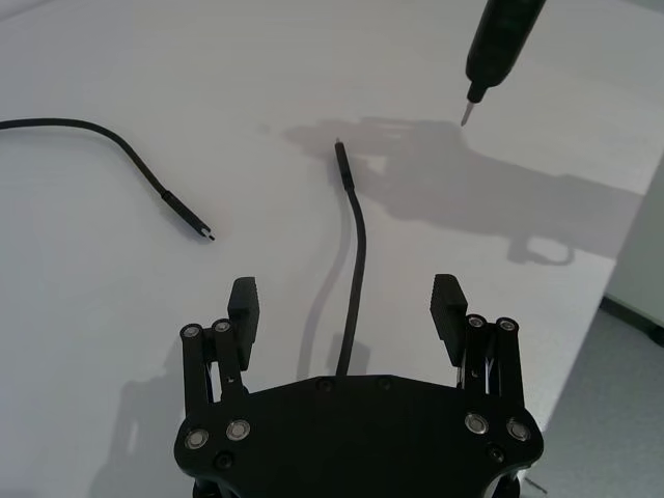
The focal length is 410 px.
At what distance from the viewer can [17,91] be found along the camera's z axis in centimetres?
27.8

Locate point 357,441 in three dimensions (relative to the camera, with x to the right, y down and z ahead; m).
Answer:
(0.006, 0.045, 0.096)

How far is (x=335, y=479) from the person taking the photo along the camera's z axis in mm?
88

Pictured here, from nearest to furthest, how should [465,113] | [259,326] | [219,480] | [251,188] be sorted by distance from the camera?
[219,480] < [259,326] < [251,188] < [465,113]

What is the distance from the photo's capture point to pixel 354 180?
279 mm

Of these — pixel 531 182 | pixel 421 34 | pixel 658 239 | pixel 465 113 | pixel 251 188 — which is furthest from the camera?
pixel 658 239

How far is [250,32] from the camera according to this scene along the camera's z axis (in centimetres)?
37.5

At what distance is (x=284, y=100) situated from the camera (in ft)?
1.051

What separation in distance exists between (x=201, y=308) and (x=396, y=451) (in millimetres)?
140

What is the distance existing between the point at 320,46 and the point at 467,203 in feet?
0.717

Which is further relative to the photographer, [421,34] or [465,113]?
[421,34]

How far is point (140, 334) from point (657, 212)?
122.8 cm

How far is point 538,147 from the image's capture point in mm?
321

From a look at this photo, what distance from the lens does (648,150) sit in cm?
33.3

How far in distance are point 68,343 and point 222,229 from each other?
0.095m

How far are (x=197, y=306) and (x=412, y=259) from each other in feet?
0.406

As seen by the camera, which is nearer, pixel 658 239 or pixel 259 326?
pixel 259 326

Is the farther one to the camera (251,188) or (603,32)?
(603,32)

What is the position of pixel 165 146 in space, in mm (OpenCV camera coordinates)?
(-109, -68, 267)

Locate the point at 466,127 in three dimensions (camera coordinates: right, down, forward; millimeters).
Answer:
(109, -99, 328)

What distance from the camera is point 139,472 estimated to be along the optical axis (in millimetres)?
162

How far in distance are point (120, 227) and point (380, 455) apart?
0.194 meters

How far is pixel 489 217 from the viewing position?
0.270 m
